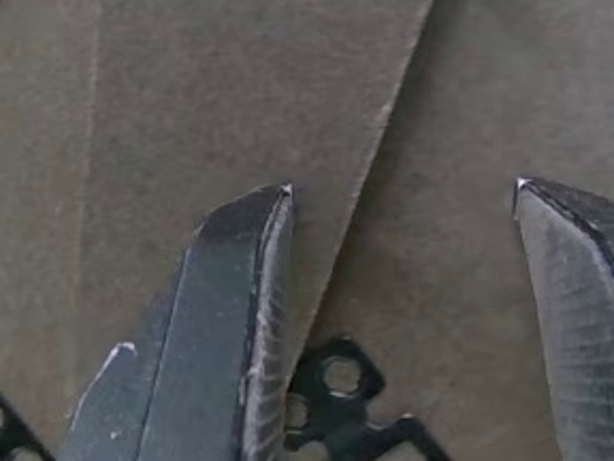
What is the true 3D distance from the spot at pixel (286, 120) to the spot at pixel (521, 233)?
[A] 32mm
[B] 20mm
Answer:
A
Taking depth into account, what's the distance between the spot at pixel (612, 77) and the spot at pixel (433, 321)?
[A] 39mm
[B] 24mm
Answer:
A
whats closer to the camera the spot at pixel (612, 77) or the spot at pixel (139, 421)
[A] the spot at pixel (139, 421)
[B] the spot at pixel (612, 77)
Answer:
A
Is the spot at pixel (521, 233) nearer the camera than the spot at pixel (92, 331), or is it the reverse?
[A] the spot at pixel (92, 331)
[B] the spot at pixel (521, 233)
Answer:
B
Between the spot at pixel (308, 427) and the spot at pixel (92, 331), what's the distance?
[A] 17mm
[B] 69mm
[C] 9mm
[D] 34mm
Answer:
D
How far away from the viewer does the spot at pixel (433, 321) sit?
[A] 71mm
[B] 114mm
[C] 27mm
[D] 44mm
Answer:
B
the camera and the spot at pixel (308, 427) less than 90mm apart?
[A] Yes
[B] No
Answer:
B
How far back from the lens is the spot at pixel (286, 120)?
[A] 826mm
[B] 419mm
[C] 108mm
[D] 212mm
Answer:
C
